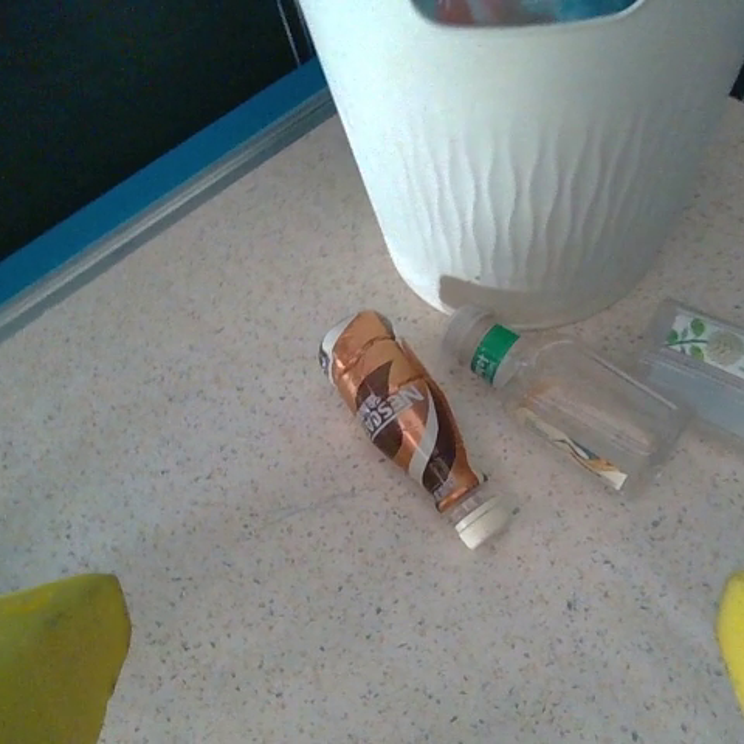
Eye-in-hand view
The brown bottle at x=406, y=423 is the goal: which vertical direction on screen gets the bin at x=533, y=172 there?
down
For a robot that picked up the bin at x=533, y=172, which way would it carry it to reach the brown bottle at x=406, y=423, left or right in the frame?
left
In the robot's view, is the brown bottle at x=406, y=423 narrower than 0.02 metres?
no
